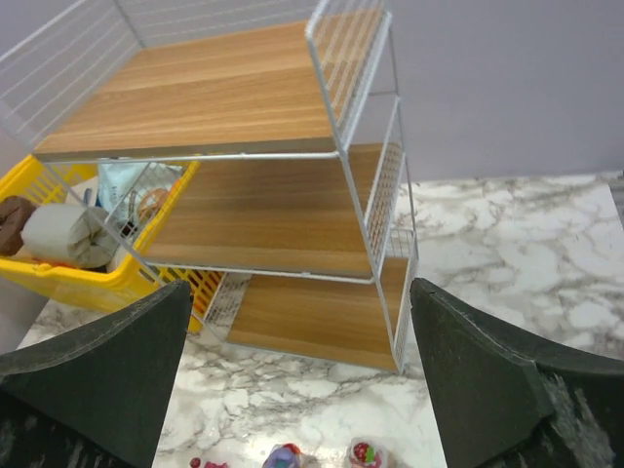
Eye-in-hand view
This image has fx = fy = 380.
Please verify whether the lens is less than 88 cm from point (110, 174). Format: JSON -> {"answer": true}
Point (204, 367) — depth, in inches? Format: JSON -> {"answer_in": 25.2}
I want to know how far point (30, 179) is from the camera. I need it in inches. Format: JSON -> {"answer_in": 30.1}
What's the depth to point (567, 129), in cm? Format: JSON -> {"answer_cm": 60.8}
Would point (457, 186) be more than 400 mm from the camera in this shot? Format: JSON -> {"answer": true}
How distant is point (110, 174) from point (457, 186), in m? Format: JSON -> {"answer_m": 0.633}
